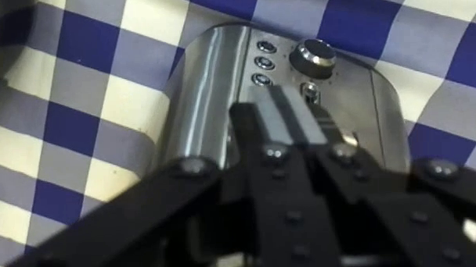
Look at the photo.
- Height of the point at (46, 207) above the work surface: 0.000 m.
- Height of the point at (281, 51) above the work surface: 0.039 m.
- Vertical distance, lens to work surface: 0.378 m.
